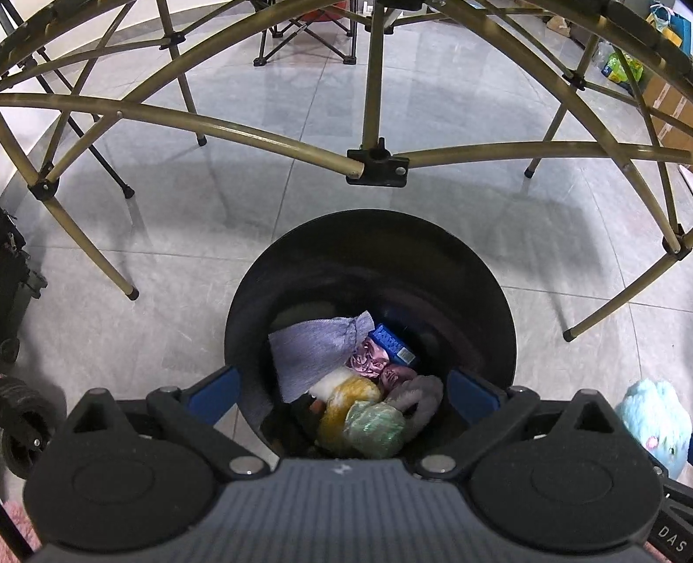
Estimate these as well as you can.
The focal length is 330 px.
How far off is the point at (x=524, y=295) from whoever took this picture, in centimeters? roughly 55.4 cm
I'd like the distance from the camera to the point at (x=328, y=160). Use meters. roughly 0.236 m
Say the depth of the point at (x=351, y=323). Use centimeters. roughly 38.9 cm
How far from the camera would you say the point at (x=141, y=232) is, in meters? roughly 0.591 m
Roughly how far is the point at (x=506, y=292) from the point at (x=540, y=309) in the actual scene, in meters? roughly 0.079 m
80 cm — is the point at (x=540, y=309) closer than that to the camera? yes
